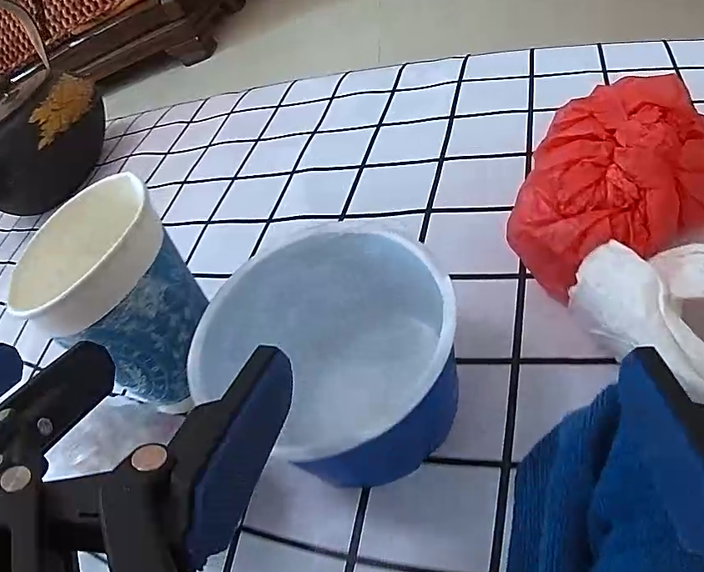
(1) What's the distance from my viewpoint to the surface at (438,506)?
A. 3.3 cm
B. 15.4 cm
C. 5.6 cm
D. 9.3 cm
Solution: B. 15.4 cm
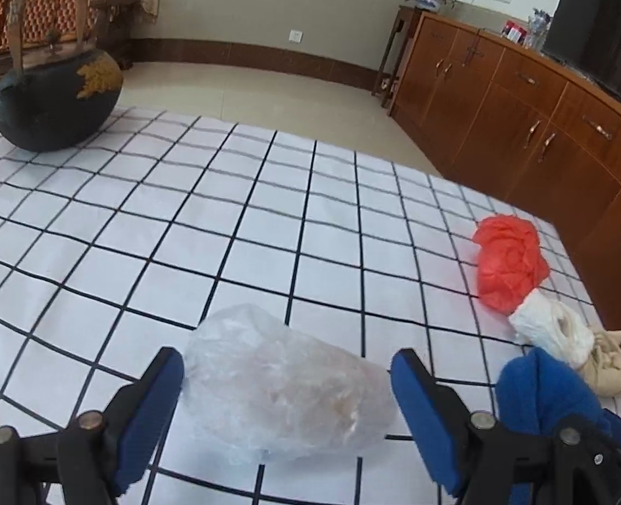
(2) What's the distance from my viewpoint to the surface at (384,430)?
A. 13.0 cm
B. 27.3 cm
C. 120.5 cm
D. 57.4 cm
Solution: A. 13.0 cm
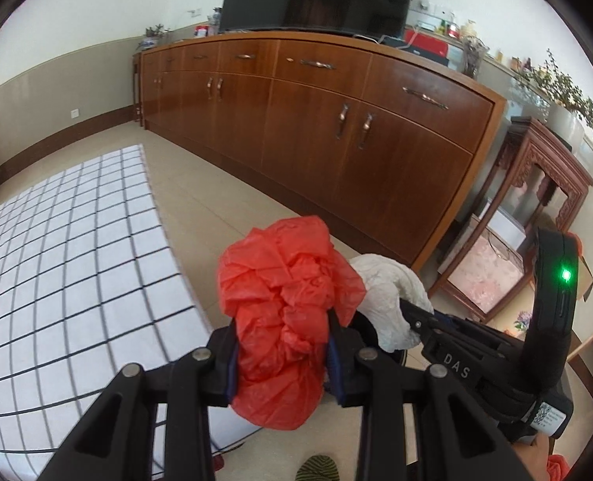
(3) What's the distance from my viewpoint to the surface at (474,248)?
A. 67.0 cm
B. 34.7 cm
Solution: A. 67.0 cm
